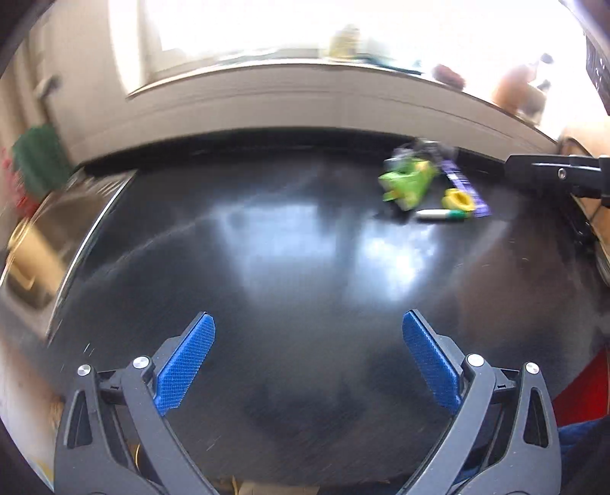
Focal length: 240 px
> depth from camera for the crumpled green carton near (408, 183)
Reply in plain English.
The z-distance from the camera to the crumpled green carton near (408, 183) is 31 centimeters.
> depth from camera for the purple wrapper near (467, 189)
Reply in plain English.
The z-distance from the camera to the purple wrapper near (467, 189) is 36 centimeters.
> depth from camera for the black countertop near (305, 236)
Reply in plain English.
The z-distance from the camera to the black countertop near (305, 236) is 29 centimeters.
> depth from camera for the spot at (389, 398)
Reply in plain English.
The z-distance from the camera to the spot at (389, 398) is 17 centimeters.
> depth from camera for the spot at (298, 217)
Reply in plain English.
The z-distance from the camera to the spot at (298, 217) is 32 centimeters.
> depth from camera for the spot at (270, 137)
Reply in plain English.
The z-distance from the camera to the spot at (270, 137) is 42 centimeters.
